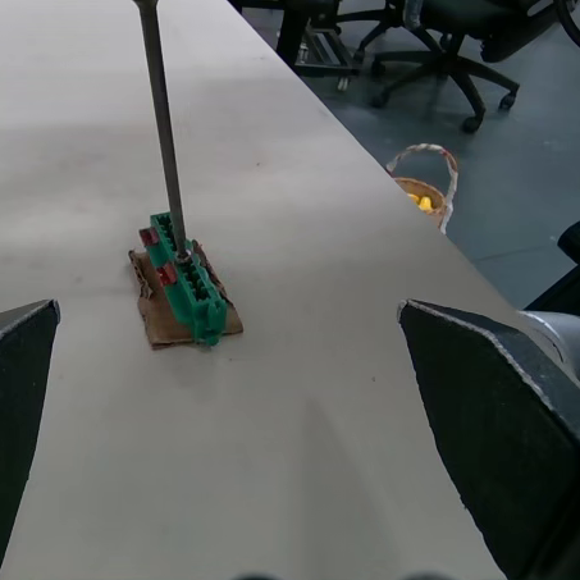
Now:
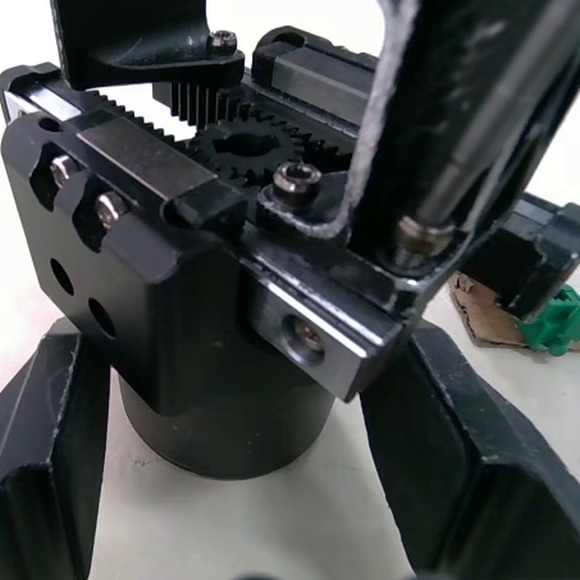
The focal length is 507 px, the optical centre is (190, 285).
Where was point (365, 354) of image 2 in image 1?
moved
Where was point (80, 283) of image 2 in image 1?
out of view
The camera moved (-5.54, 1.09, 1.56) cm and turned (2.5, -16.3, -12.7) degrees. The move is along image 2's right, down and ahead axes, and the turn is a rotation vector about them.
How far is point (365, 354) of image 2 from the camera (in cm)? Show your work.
Same point in image 1: it moved, so can't triangulate
Estimated depth ~ 5.2 cm
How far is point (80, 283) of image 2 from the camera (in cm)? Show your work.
Same point in image 1: out of view, so can't triangulate
Estimated depth ~ 6.7 cm
